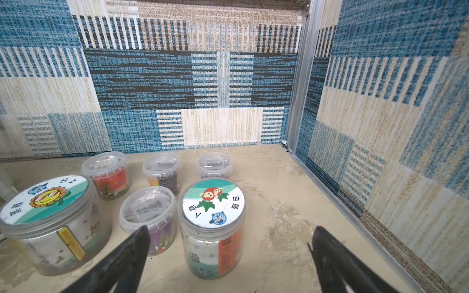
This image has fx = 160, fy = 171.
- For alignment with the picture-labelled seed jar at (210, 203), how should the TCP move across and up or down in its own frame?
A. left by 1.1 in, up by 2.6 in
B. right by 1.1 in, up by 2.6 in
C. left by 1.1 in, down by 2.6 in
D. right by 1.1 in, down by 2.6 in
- C.
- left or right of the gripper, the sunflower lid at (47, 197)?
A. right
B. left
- B.
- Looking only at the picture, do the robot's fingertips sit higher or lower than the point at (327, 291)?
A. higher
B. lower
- A.
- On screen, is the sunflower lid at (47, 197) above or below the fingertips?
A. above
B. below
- A.
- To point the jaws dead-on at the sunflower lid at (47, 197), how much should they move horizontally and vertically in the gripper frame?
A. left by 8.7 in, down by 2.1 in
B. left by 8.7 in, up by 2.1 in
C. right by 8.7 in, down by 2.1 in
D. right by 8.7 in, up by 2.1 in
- A.
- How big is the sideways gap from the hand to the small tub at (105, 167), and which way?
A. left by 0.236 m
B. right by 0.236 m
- A.
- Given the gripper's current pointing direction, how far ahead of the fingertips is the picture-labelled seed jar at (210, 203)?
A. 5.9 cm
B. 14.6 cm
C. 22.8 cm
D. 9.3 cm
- D.
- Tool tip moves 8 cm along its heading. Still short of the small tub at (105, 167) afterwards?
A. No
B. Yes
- B.
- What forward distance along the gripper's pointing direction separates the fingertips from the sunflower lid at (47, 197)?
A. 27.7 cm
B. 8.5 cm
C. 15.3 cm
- B.
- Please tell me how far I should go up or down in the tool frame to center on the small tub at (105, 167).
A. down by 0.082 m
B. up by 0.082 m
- A.
